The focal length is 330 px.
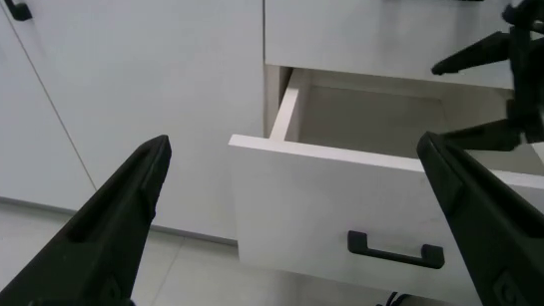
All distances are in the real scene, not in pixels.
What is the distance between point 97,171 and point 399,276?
582mm

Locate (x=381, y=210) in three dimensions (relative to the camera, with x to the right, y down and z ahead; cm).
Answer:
(11.4, 6.0, 33.7)

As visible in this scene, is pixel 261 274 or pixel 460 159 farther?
pixel 261 274

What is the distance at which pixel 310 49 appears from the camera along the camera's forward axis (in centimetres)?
42.2

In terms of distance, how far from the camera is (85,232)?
84 mm

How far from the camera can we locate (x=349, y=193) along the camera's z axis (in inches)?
13.03

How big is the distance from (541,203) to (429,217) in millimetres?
94

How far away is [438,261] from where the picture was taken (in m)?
0.35

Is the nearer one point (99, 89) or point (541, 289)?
point (541, 289)

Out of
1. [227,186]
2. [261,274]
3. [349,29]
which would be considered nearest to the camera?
[349,29]

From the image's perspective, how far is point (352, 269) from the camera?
16.29 inches

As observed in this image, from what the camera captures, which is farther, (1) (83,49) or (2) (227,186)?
(2) (227,186)

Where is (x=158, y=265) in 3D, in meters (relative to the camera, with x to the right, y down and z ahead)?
(-0.266, 0.264, 0.753)

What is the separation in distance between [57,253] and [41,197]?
2.769 feet

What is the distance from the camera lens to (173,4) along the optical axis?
16.54 inches

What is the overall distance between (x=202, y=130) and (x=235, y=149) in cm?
22.5

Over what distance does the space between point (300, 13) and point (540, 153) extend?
1.062ft

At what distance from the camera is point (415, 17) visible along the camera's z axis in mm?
377

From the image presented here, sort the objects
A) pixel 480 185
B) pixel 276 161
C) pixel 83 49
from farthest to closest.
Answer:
1. pixel 83 49
2. pixel 276 161
3. pixel 480 185

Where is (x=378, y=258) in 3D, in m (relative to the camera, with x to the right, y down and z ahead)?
(0.129, 0.128, 0.388)

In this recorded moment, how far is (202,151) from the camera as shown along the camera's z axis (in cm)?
56.3

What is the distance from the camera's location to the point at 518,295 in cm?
7.6

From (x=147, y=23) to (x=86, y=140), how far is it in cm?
28.4
